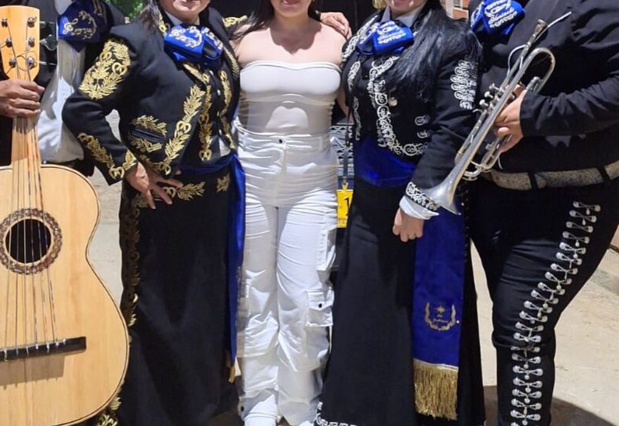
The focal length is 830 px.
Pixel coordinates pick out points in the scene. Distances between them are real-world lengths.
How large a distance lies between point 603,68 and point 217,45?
125 centimetres

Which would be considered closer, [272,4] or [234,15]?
[272,4]

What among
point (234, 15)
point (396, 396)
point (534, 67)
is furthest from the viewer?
point (234, 15)

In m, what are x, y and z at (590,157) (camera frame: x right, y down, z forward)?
(0.82, -0.16, 2.43)

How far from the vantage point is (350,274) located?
2.97 metres

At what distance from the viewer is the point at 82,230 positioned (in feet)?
8.11

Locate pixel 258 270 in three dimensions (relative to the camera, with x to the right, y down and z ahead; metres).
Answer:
(-0.19, 0.22, 3.14)

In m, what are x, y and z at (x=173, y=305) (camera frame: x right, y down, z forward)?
(-0.49, 0.33, 2.97)

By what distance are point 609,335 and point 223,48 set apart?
8.77ft

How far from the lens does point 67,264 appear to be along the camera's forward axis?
8.04 ft

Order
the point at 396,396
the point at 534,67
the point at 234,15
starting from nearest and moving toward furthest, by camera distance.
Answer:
the point at 534,67 < the point at 396,396 < the point at 234,15

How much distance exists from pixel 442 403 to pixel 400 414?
0.16 meters

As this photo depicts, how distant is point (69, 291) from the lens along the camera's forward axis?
8.07 ft

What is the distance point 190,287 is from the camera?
298 centimetres

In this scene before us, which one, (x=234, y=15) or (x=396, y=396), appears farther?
(x=234, y=15)

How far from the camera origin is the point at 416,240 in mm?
2816

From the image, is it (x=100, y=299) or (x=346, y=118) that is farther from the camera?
(x=346, y=118)

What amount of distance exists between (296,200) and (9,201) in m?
1.08

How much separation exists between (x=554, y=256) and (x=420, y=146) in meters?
0.57

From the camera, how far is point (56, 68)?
8.43ft

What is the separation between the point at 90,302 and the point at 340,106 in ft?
3.96

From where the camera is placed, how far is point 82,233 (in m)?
2.47

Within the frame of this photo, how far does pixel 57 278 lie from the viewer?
8.00ft
